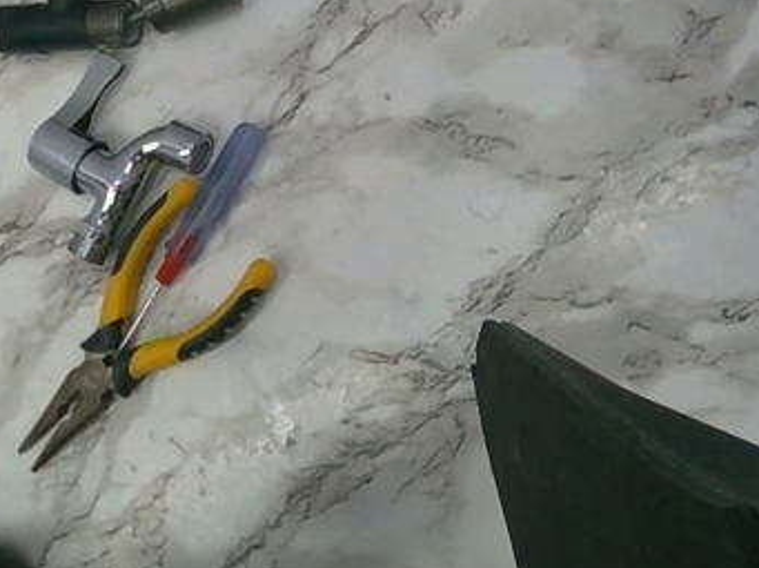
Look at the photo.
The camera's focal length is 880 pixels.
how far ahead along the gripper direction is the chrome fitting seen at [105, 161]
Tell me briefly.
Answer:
21.0 cm in the pointing direction.
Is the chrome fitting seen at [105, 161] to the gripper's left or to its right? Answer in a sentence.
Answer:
It's left for the chrome fitting seen at [105, 161].
